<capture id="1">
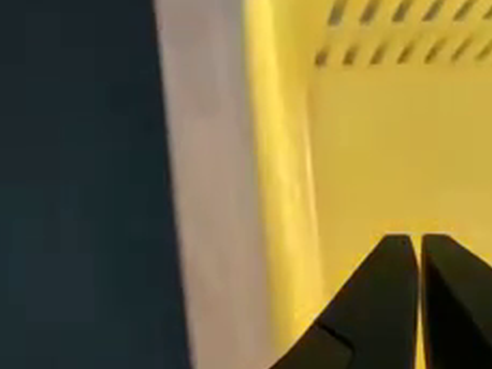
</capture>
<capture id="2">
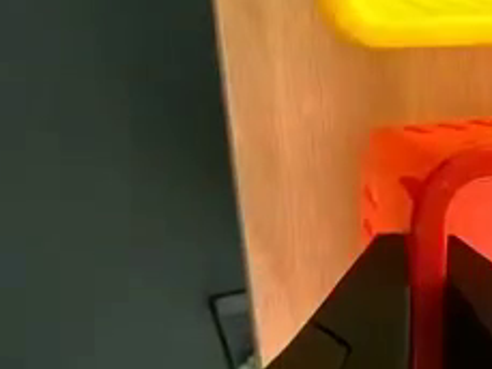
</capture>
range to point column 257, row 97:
17.4cm
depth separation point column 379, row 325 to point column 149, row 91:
23.9cm
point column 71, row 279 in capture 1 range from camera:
32.4cm
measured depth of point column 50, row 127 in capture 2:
31.1cm
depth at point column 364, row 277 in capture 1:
8.8cm
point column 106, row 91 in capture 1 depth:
33.0cm
